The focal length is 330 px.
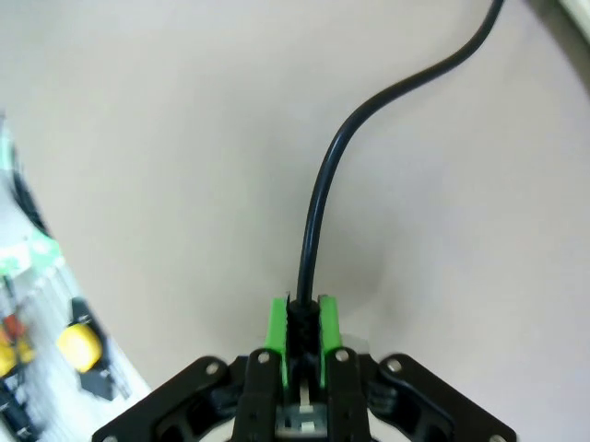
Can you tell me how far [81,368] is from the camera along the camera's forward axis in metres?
0.354

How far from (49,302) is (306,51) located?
0.469 m

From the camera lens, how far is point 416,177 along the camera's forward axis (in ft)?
0.605

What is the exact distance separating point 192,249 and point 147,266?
0.036 metres

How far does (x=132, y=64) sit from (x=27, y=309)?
440 mm

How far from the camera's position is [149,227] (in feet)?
0.675

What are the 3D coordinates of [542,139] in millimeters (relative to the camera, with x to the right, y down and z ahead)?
(161, -58, 171)

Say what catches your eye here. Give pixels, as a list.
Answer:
- cable (320, 193)

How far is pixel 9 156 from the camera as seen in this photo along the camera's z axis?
34.4 cm

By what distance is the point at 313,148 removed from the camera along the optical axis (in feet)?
0.620

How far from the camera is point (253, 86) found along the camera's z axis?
189 millimetres

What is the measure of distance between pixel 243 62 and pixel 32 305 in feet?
1.569

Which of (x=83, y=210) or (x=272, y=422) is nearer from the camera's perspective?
(x=272, y=422)

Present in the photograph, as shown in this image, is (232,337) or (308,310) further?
(232,337)

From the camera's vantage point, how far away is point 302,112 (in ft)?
0.615

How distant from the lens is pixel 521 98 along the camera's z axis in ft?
0.556

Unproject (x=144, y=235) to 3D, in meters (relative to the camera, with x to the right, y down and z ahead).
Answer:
(-0.100, 0.005, 0.207)
